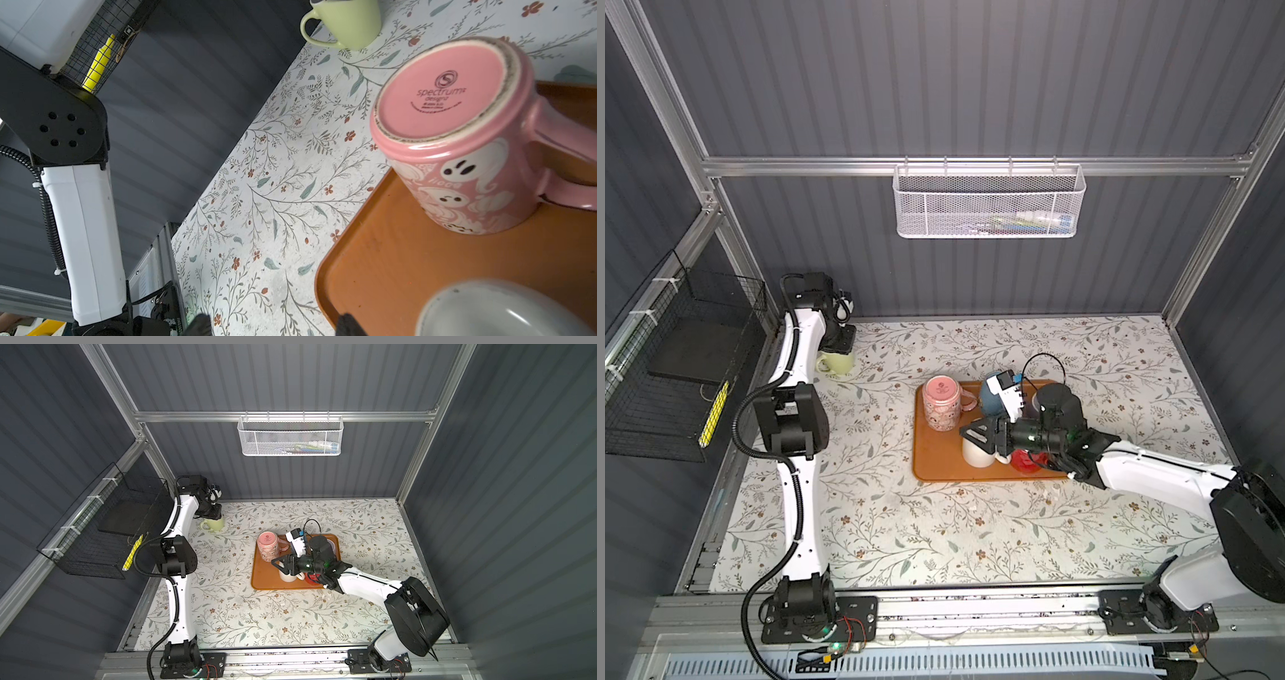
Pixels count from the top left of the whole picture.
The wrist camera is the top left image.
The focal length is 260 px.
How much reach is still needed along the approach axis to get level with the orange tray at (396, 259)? Around 121 millimetres forward.
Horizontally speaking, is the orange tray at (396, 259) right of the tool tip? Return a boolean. True
